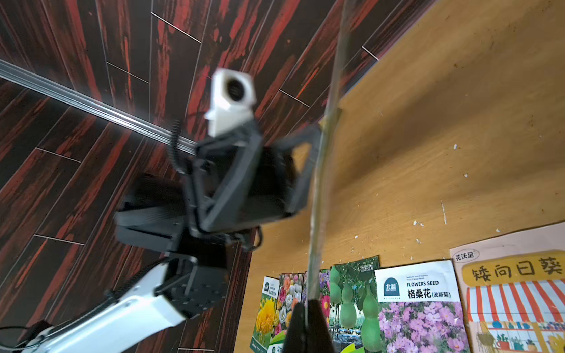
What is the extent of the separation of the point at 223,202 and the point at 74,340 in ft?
0.837

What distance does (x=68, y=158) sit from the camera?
2.612 feet

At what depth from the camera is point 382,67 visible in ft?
1.677

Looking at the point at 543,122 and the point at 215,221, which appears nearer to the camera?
the point at 215,221

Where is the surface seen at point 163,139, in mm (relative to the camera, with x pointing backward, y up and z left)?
(-952, 138, 473)

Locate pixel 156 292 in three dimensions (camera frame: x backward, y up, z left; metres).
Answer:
(-0.262, -0.122, 0.141)

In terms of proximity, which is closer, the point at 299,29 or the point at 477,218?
the point at 477,218

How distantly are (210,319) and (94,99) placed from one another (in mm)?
819

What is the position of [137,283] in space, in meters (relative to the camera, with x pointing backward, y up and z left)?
(-0.273, -0.117, 0.167)

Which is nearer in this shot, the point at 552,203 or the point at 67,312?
the point at 552,203

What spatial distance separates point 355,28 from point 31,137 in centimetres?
100.2

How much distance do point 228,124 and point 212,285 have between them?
18.9 centimetres

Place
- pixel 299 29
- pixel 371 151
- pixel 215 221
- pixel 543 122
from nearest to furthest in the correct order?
pixel 215 221 → pixel 543 122 → pixel 371 151 → pixel 299 29

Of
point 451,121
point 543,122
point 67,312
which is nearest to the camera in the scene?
point 543,122

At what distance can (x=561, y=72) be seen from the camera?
0.717 ft

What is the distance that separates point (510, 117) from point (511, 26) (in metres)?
0.129

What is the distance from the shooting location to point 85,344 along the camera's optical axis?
0.266m

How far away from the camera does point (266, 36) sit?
559 mm

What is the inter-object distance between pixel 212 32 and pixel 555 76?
0.615m

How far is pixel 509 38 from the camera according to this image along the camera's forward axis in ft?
0.910

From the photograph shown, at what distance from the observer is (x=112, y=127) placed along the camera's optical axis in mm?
895

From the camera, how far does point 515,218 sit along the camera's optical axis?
0.697 ft

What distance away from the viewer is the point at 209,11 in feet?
1.736
